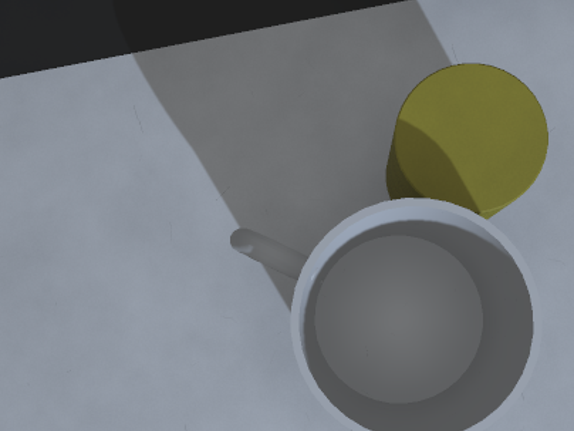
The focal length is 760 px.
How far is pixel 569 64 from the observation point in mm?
378

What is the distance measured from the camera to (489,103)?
0.294 metres

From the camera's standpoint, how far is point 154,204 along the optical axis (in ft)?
1.272

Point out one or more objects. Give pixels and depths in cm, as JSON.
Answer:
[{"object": "cylinder", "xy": [468, 140], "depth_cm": 29.3}]

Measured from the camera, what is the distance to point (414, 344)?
0.363m

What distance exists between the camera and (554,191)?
37.1 centimetres

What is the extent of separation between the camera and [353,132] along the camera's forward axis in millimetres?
383

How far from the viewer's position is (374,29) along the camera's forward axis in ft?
1.275

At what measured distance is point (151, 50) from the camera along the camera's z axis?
0.398 m
